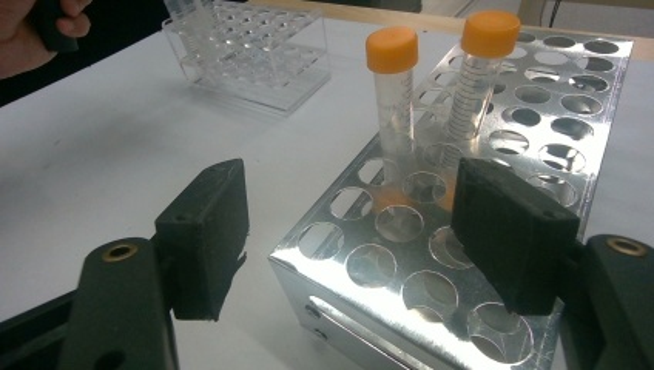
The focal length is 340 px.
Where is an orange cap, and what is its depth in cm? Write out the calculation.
Pixel: (391, 42)
Endpoints: (366, 50), (417, 50)
Size in pixels = 417 - 366 = 51 px
Actual size ≈ 2.0 cm
Distance = focal length · actual size / size in pixels = 340 · 2.0 / 51 = 13.3 cm
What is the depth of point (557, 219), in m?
0.069
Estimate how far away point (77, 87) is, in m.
0.435
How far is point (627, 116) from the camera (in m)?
0.273
